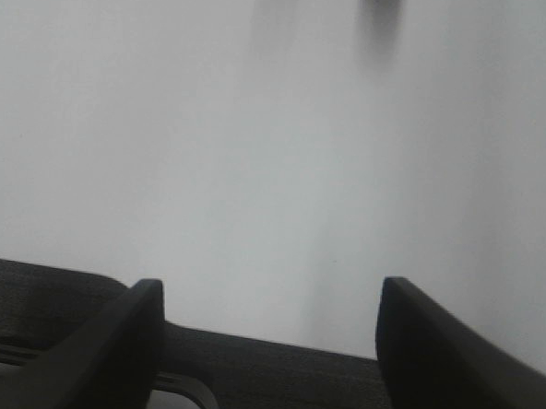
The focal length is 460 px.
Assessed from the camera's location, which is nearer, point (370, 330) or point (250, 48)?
point (370, 330)

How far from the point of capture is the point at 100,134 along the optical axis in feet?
1.102

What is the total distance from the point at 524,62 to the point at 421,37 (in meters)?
0.078

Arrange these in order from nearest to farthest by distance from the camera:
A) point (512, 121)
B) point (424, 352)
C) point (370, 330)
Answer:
point (424, 352)
point (370, 330)
point (512, 121)

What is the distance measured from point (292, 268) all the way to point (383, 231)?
68 millimetres

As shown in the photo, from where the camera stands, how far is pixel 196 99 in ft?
1.118

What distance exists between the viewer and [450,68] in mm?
345

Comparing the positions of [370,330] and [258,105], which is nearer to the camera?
[370,330]

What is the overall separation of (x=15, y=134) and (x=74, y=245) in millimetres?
94

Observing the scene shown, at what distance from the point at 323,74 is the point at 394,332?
26.8cm

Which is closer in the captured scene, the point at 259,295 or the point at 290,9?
the point at 259,295

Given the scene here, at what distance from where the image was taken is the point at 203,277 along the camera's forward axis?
318 millimetres

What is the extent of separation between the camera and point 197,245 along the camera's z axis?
0.322m

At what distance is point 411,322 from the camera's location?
9.9 cm

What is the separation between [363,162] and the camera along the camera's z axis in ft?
1.090

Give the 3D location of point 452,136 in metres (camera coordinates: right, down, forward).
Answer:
(0.130, -0.049, 0.336)

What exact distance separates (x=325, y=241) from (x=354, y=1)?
0.188 metres

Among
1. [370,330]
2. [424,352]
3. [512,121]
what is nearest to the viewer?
[424,352]

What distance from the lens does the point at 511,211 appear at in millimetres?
326

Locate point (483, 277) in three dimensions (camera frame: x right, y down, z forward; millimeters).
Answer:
(143, 50, 318)

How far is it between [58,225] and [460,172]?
0.286 metres

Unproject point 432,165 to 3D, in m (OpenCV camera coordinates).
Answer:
(0.114, -0.028, 0.332)

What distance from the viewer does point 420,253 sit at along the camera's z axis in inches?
12.62
